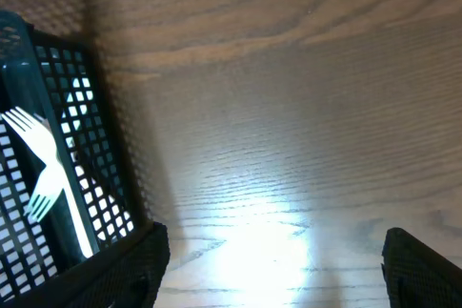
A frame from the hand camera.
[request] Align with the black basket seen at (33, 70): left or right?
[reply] left
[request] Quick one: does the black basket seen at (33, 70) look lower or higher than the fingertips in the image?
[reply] higher
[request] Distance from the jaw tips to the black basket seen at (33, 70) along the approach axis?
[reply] 15.2 centimetres
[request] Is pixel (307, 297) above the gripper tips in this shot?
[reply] no
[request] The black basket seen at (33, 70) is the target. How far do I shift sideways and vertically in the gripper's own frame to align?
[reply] left 17.7 centimetres / up 2.2 centimetres
